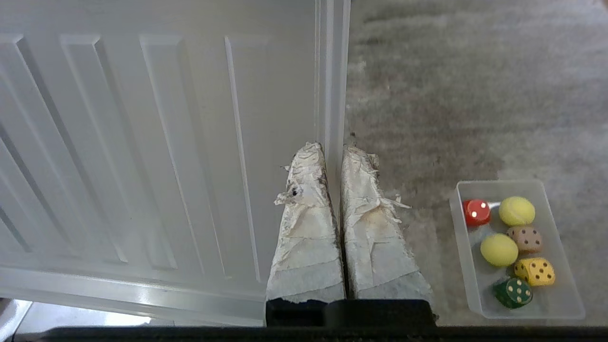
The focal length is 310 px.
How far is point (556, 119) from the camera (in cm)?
78.0
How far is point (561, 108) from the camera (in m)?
0.793
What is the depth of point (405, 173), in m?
0.752
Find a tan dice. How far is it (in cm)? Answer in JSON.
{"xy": [524, 234], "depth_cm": 62.4}
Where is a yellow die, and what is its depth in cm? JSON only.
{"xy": [535, 271], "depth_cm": 59.6}
